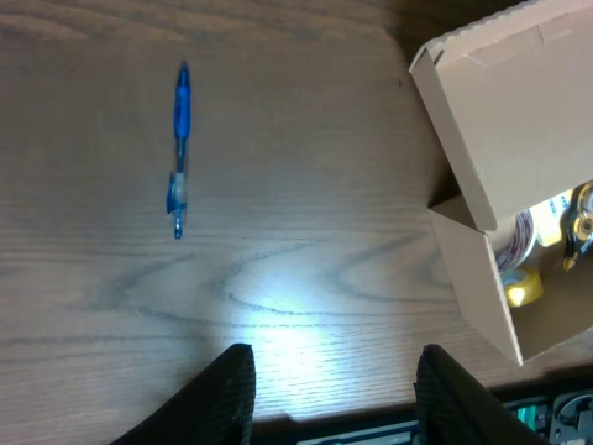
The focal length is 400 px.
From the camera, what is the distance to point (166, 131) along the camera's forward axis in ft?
1.136

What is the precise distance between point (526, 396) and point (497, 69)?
373 millimetres

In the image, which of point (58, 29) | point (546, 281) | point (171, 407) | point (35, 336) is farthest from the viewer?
point (546, 281)

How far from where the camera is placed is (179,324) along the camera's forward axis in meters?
0.387

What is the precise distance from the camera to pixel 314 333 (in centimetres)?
40.7

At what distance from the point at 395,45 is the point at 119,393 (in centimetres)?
41.3

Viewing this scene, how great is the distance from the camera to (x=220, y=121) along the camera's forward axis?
350 mm

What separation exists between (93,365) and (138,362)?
3.9cm

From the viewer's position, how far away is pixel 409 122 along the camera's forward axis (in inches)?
14.56

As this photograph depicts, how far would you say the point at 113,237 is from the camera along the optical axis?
36.1 cm

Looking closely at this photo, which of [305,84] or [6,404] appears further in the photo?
[6,404]

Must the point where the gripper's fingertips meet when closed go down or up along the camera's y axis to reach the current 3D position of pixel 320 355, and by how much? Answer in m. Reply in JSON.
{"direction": "down", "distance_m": 0.103}

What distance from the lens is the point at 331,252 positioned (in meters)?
0.390

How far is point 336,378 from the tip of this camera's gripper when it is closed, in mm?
355

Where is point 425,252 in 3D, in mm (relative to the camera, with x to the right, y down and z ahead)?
(133, 31, 402)

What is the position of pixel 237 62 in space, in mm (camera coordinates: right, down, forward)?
(-48, -134, 341)

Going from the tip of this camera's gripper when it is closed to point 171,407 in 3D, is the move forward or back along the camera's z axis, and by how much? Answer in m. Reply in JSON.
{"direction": "back", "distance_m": 0.030}

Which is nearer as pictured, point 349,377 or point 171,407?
point 171,407

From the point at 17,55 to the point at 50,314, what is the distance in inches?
8.39

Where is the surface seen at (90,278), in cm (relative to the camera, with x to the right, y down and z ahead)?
(-17.9, 4.9, 36.7)

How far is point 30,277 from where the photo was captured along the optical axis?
1.182 feet

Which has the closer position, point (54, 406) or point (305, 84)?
point (305, 84)

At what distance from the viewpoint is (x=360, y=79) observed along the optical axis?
356 millimetres

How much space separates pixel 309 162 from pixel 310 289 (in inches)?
4.89

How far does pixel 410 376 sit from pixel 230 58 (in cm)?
36.9

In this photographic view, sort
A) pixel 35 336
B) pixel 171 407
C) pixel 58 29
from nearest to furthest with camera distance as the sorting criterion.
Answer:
pixel 171 407 < pixel 58 29 < pixel 35 336

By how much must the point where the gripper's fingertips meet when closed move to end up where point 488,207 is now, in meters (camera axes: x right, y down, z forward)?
(0.136, -0.045, 0.193)
